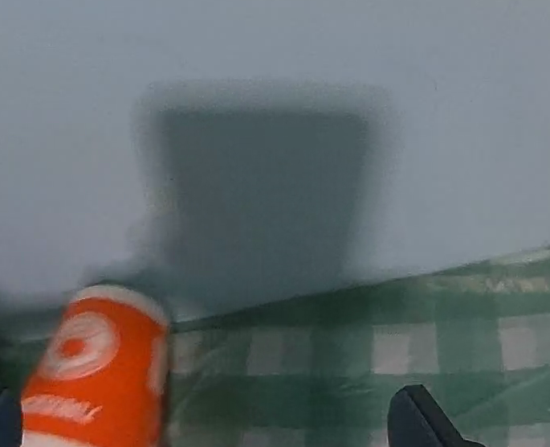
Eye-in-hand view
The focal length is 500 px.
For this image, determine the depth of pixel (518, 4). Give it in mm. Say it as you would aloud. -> One hundred forty-three millimetres
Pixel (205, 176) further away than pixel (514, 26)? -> Yes
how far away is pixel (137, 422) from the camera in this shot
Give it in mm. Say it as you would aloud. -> Two hundred three millimetres
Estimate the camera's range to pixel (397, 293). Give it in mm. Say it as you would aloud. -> Two hundred sixty millimetres
